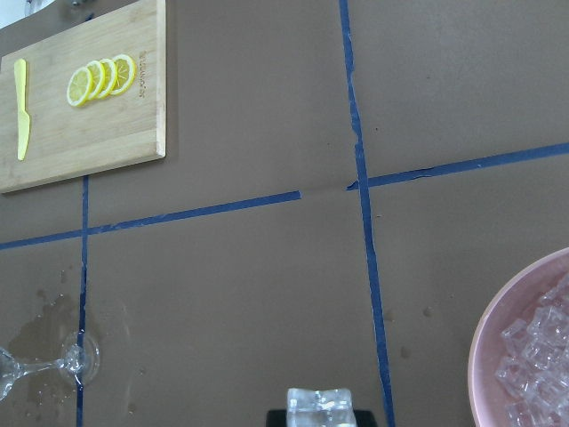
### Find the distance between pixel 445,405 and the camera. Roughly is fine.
About 38 centimetres.

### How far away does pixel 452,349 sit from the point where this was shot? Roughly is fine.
About 38 centimetres.

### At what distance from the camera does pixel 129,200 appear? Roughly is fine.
About 56 centimetres.

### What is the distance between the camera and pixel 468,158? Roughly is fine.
About 41 centimetres.

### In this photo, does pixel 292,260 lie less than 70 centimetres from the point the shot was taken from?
Yes.

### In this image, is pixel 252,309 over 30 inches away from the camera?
No.

